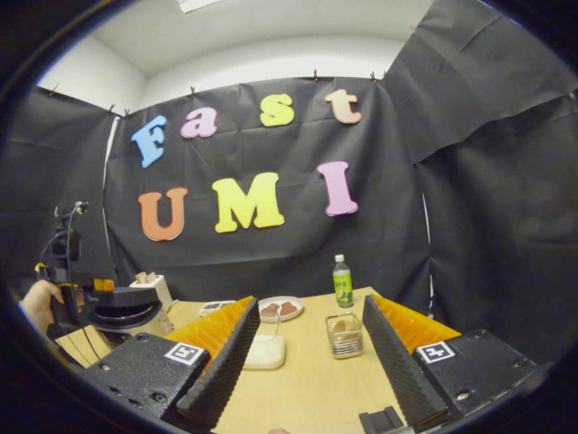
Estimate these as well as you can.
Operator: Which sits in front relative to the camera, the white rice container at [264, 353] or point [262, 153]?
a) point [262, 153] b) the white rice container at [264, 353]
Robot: b) the white rice container at [264, 353]
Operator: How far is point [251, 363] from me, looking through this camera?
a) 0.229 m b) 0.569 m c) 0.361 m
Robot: c) 0.361 m
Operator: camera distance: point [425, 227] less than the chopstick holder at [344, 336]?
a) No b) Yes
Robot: a) No
